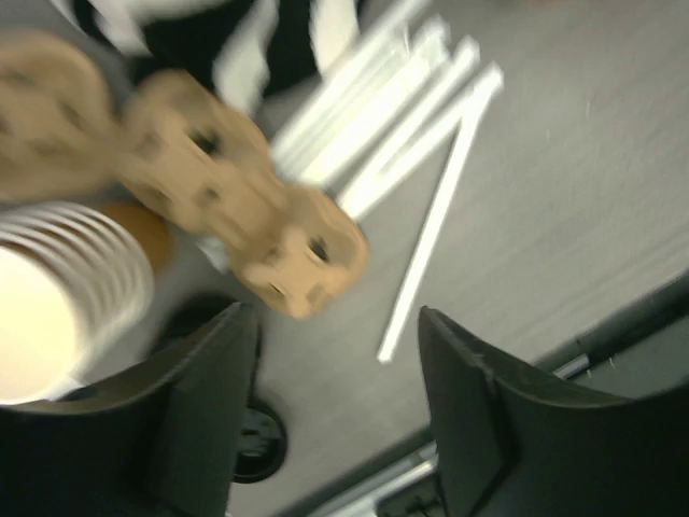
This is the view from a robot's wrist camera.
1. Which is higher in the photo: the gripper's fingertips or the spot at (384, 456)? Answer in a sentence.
The gripper's fingertips are higher in the photo.
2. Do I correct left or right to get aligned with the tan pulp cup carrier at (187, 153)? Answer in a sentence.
The side of the gripper that the tan pulp cup carrier at (187, 153) is on is the left.
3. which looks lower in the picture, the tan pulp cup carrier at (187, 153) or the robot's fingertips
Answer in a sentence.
The robot's fingertips are lower in the picture.
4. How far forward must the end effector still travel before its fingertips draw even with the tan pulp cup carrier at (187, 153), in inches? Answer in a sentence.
Projected onto the approach axis, the distance from the fingertips to the tan pulp cup carrier at (187, 153) comes to 6 inches.
